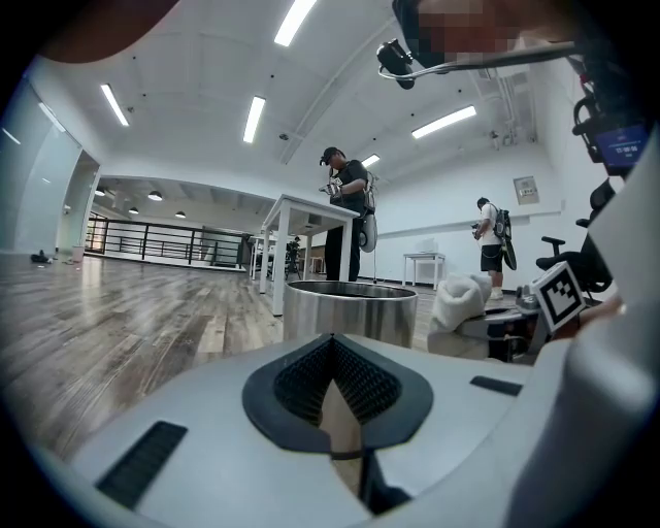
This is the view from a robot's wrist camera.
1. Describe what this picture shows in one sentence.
A wrist or hand-held camera looks past a gripper toward a shiny metal container in a bright, white-walled room with a wood-look floor, where people with gear on their backs stand near white tables.
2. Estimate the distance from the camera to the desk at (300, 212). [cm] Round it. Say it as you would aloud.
one hundred five centimetres
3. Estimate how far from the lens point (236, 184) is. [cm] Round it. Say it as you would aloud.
three hundred fifty-six centimetres
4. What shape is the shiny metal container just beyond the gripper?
Round, like a cylinder
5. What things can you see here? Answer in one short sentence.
I can see a gripper, a shiny metal container, white tables, a black office chair, a black-and-white square marker, and people wearing backpack-like gear.
